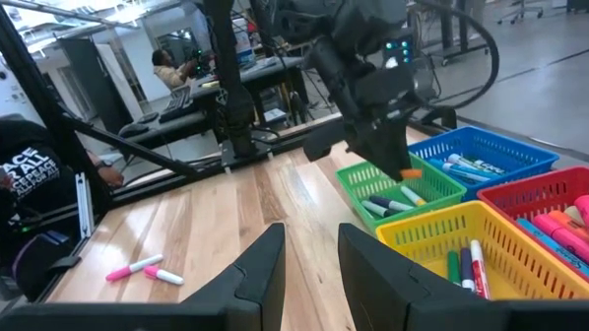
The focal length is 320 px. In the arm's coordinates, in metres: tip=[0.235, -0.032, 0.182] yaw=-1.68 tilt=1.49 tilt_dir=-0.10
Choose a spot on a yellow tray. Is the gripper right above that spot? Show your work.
Yellow tray: at (528, 275)
Going straight down, the gripper lands: below the picture
Gap right in the picture: about 0.166 m
Gap up in the picture: about 0.117 m
Picture right, in the arm's axes = (cos(yaw), sin(yaw)) = (cos(-1.68), sin(-1.68)) = (-0.109, -0.994)
Picture up, in the arm's axes = (-sin(yaw), cos(yaw)) = (0.994, -0.109)
Move = gap right * picture right + gap up * picture up = 0.166 * (-0.109, -0.994) + 0.117 * (0.994, -0.109) = (0.098, -0.178) m
Goal = tip + move = (0.235, -0.032) + (0.098, -0.178) = (0.333, -0.210) m
Distance to move = sqrt(0.098^2 + (-0.178)^2) = 0.203 m
Lined up (within 0.02 m)? 0.203 >= 0.02, so no
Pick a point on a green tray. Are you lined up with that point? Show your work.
Green tray: at (363, 181)
Going straight down, the gripper lands: below the picture
Gap right in the picture: about 0.080 m
Gap up in the picture: about 0.344 m
Picture right, in the arm's axes = (cos(yaw), sin(yaw)) = (cos(-1.68), sin(-1.68)) = (-0.109, -0.994)
Picture up, in the arm's axes = (-sin(yaw), cos(yaw)) = (0.994, -0.109)
Move = gap right * picture right + gap up * picture up = 0.080 * (-0.109, -0.994) + 0.344 * (0.994, -0.109) = (0.333, -0.117) m
Goal = tip + move = (0.235, -0.032) + (0.333, -0.117) = (0.568, -0.149) m
Distance to move = sqrt(0.333^2 + (-0.117)^2) = 0.353 m
Lined up (within 0.02 m)? 0.353 >= 0.02, so no
